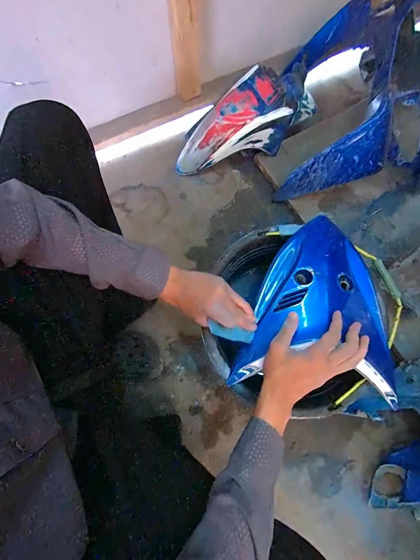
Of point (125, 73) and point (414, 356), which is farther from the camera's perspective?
point (414, 356)

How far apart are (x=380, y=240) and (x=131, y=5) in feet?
2.48

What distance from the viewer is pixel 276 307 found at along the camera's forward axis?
1.438ft

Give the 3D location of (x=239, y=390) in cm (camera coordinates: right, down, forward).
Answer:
(7.4, 28.2, 66.4)

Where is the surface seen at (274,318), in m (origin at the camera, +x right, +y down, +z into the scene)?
(0.107, 0.063, 0.433)

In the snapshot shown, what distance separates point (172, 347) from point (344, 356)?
42.2 centimetres

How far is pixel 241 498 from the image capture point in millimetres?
301

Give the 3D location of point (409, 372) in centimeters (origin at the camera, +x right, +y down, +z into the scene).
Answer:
(47.3, 22.0, 61.8)

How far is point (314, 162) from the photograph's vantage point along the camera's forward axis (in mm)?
643

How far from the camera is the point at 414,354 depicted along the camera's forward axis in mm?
635

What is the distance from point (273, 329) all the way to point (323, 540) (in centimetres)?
55.7

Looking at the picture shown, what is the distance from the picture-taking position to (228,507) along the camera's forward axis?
0.30 m

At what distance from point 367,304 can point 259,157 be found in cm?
56.0

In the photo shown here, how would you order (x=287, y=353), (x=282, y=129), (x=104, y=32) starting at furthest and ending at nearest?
(x=282, y=129) > (x=104, y=32) > (x=287, y=353)

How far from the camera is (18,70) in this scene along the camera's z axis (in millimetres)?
495

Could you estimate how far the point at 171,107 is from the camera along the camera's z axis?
2.433 feet

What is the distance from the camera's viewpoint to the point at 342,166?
25.19 inches

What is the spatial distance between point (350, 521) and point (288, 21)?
1.32 metres

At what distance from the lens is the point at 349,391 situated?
42.7cm

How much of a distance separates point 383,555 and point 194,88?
123.1 centimetres

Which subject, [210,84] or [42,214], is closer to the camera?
[42,214]

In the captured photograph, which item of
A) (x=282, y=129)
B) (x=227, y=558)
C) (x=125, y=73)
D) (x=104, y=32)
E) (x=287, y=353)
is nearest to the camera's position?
(x=227, y=558)

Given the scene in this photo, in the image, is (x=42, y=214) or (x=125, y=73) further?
(x=125, y=73)
